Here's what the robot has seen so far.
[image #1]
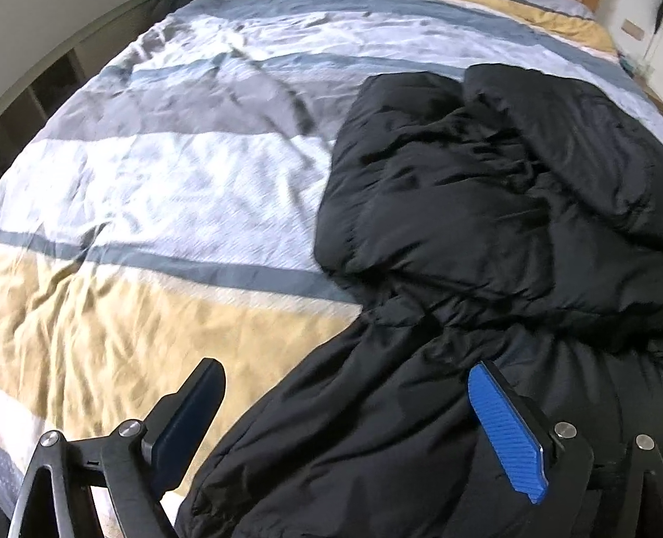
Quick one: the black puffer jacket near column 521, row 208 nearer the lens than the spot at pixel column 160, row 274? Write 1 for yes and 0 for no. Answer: 1
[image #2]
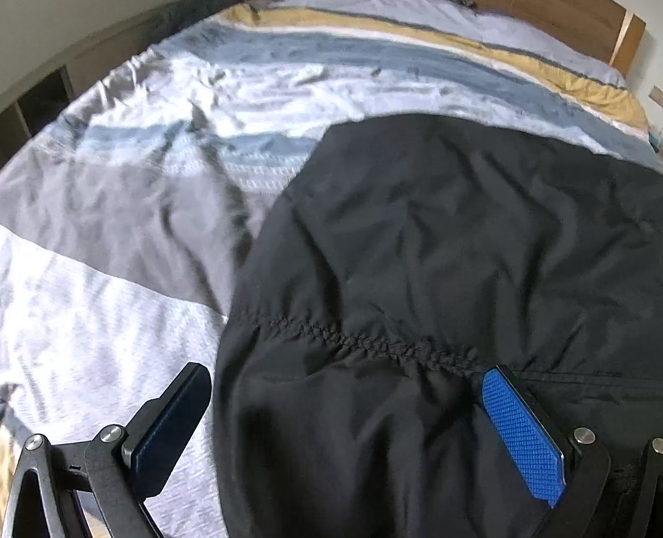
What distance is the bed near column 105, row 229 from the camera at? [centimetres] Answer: Its depth is about 28.6 centimetres.
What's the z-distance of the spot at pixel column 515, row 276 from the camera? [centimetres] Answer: About 12.2 centimetres.
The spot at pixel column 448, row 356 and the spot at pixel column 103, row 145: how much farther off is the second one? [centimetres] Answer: Something like 27.0 centimetres.
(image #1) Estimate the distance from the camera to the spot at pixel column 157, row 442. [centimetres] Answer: About 6.4 centimetres.
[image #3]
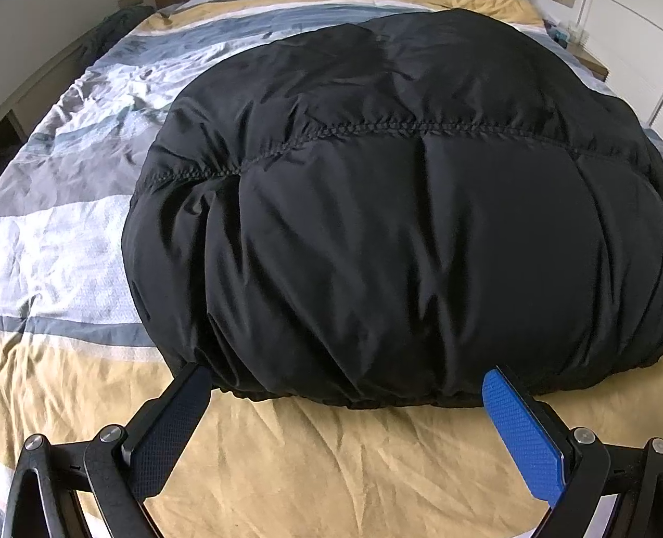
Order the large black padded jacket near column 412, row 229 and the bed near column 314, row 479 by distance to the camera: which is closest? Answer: It looks like the large black padded jacket is nearer.
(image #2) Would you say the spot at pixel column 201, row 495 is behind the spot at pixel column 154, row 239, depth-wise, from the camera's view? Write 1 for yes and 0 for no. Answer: 0
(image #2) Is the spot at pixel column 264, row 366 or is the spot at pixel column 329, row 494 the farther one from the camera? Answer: Farther: the spot at pixel column 264, row 366
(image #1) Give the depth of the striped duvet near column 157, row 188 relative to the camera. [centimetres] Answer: It's roughly 31.8 centimetres from the lens.
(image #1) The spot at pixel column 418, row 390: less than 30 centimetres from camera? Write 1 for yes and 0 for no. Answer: 1
